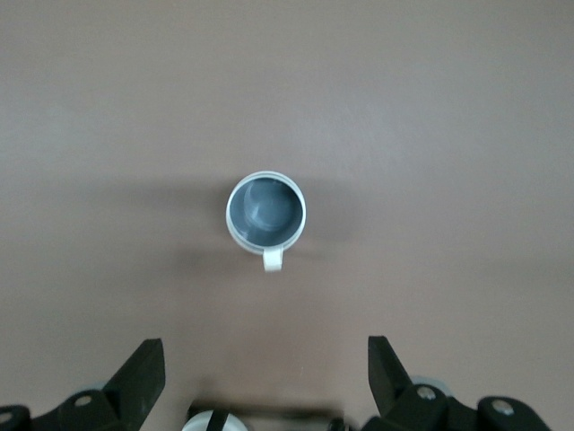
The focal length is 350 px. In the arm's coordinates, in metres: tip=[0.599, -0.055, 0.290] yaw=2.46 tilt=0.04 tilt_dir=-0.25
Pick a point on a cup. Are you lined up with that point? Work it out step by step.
Cup: pixel (265, 215)
Going straight down, the gripper lands at: (284, 246)
Offset right in the picture ≈ -0.026 m
Offset up in the picture ≈ 0.025 m
Picture right, in the arm's axes = (cos(yaw), sin(yaw)) = (cos(2.46), sin(2.46)) = (-0.777, 0.630)
Picture up, in the arm's axes = (-sin(yaw), cos(yaw)) = (-0.630, -0.777)
Move = offset right * picture right + offset up * picture up = -0.026 * (-0.777, 0.630) + 0.025 * (-0.630, -0.777) = (0.004, -0.036) m
Goal = tip + move = (0.599, -0.055) + (0.004, -0.036) = (0.603, -0.091) m
Length of the move = sqrt(0.004^2 + (-0.036)^2) = 0.036 m
Lined up (within 0.02 m)? 0.036 >= 0.02, so no
